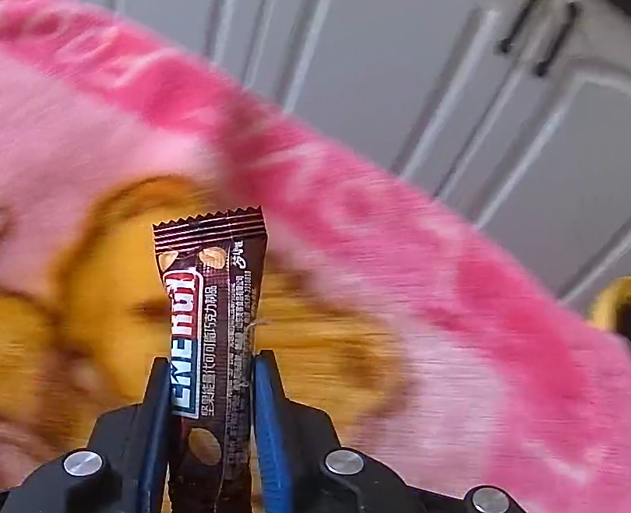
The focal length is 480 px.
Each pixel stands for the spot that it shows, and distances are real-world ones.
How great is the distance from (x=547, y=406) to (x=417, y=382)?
7.7 cm

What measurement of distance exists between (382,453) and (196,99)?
0.624 ft

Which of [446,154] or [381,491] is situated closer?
[381,491]

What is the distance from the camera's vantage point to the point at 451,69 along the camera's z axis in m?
0.67

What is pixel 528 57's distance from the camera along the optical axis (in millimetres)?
602

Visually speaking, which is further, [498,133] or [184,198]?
[498,133]

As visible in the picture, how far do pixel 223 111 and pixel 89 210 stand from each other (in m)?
0.09

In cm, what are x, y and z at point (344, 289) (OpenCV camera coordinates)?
(1.3, 1.4, 20.9)

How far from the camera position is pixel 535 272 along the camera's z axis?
82.4cm

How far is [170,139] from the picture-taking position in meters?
0.22

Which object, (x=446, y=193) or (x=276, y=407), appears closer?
(x=276, y=407)

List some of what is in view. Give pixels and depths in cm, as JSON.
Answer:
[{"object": "brown chocolate-bar wrapper", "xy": [211, 310], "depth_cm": 11.3}]

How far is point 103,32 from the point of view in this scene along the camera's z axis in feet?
0.87

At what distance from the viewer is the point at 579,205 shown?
2.323 feet

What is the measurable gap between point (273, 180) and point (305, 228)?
32 mm

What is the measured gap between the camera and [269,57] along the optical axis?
2.530ft

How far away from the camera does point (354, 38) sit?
694 mm

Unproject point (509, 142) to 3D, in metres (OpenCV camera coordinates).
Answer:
(0.312, -0.175, 0.700)
